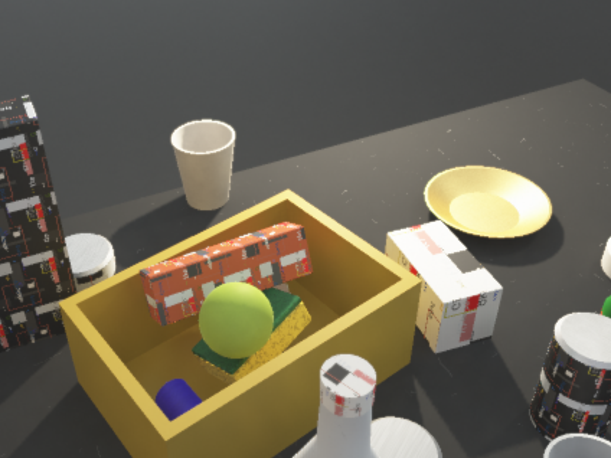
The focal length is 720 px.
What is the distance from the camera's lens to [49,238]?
73.6cm

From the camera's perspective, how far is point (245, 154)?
2259 mm

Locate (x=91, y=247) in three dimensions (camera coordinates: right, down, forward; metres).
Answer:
(-0.272, 0.024, 0.891)

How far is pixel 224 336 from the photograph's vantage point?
25.93 inches

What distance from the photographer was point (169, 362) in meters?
0.79

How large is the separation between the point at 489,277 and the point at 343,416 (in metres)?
0.44

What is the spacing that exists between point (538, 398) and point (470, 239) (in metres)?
0.28

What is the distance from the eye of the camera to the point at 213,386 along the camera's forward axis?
2.527 ft

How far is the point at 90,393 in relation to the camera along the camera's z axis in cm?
74.5

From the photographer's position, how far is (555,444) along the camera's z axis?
63.8cm

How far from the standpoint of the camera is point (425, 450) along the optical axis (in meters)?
0.59

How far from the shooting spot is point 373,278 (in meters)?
0.78

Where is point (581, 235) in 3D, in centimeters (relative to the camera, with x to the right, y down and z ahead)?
(34.6, 0.6, 99.0)

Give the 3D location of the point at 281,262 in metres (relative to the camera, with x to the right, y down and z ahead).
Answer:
(-0.026, 0.035, 0.766)
